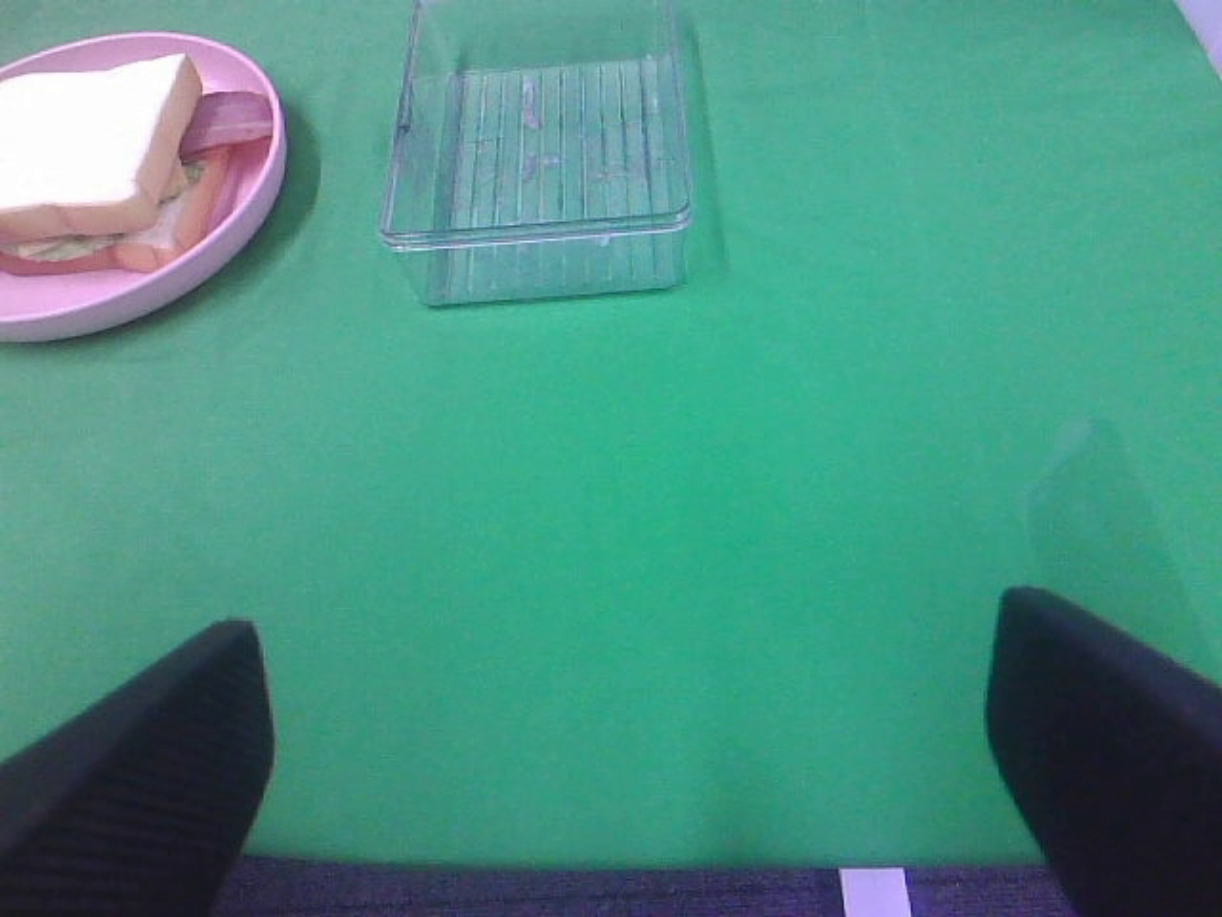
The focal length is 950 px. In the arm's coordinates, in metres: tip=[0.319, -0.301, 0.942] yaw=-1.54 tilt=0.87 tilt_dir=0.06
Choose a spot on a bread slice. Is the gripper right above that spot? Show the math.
Bread slice: pixel (90, 138)
Where the gripper would land: (617, 844)
Gap right in the image: about -0.245 m
Gap up in the image: about 0.306 m
Image right, in the arm's axes = (cos(yaw), sin(yaw)) = (cos(-1.54), sin(-1.54)) = (0.031, -1.000)
Image up, in the arm's axes = (-sin(yaw), cos(yaw)) = (1.000, 0.031)
Move = gap right * image right + gap up * image up = -0.245 * (0.031, -1.000) + 0.306 * (1.000, 0.031) = (0.298, 0.254) m
Target = tip + move = (0.319, -0.301) + (0.298, 0.254) = (0.617, -0.047) m
Length of the move = sqrt(0.298^2 + 0.254^2) = 0.392 m
Lined up (within 0.02 m)? 0.392 >= 0.02, so no
